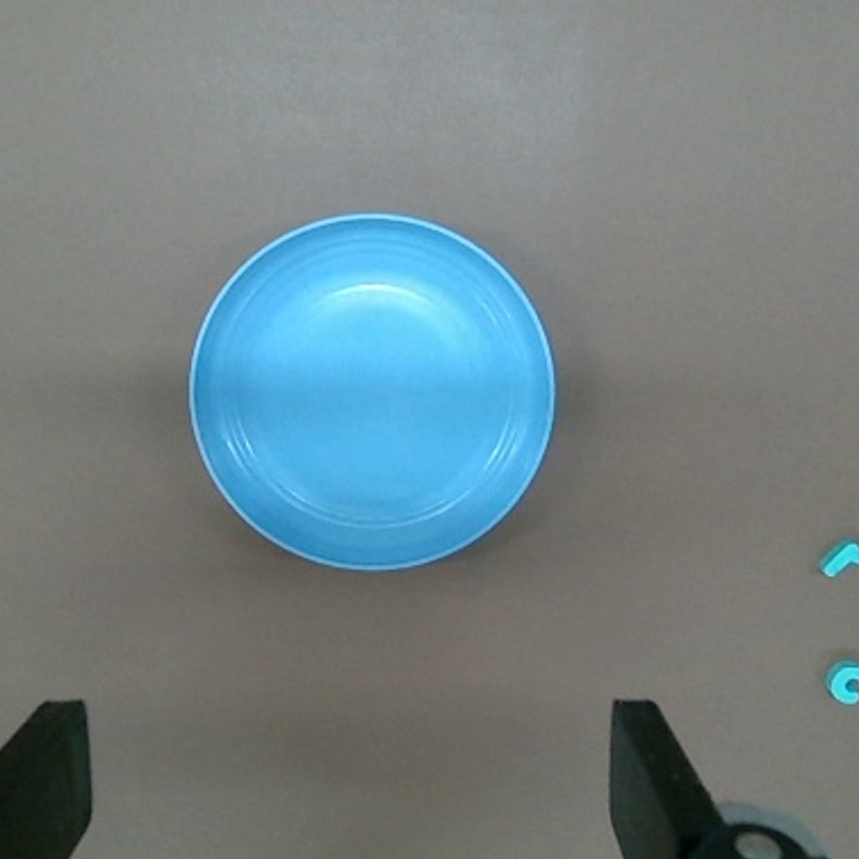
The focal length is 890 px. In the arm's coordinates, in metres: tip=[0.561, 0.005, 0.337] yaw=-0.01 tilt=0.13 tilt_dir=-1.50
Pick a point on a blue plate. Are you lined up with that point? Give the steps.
Blue plate: pixel (372, 374)
Going straight down, the gripper lands at: (382, 365)
Offset right in the image ≈ -0.006 m
Offset up in the image ≈ -0.005 m
Image right, in the arm's axes = (cos(yaw), sin(yaw)) = (cos(-0.01), sin(-0.01)) = (1.000, -0.010)
Image up, in the arm's axes = (-sin(yaw), cos(yaw)) = (0.010, 1.000)
Move = offset right × image right + offset up × image up = -0.006 × (1.000, -0.010) + (-0.005) × (0.010, 1.000) = (-0.006, -0.005) m
Goal = tip + move = (0.561, 0.005) + (-0.006, -0.005) = (0.555, 0.000) m
Distance to move = √((-0.006)² + (-0.005)²) = 0.008 m
Lined up (within 0.02 m)? 0.008 < 0.02, so yes
